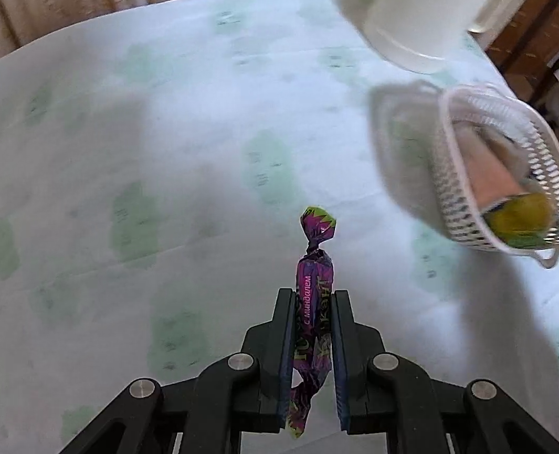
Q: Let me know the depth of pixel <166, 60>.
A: Roughly 30.1 cm
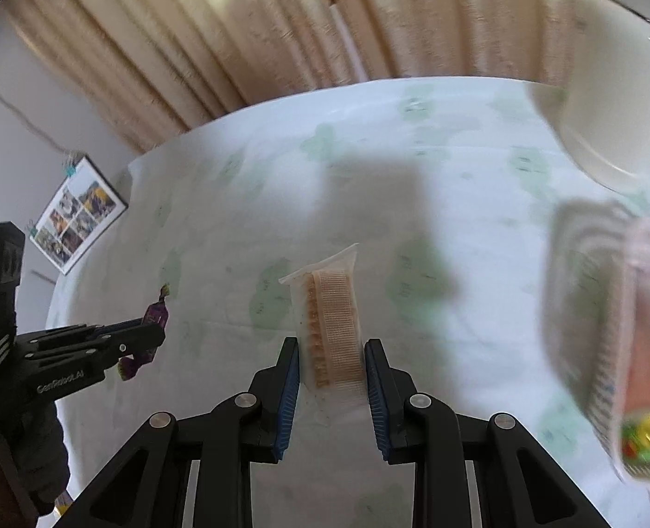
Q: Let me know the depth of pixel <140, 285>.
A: Roughly 32.2 cm
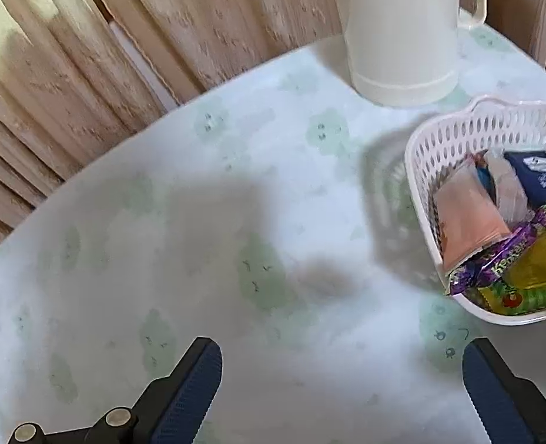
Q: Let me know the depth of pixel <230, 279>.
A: Roughly 31.9 cm
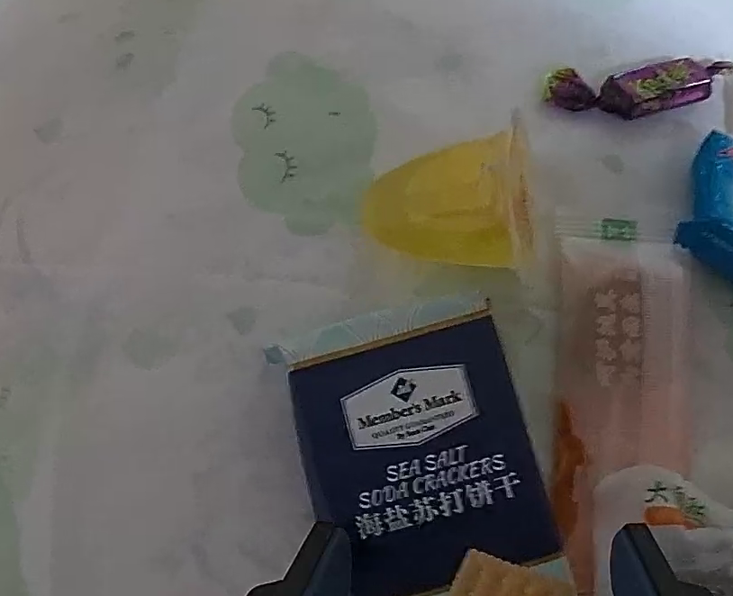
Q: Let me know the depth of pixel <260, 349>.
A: Roughly 14.7 cm
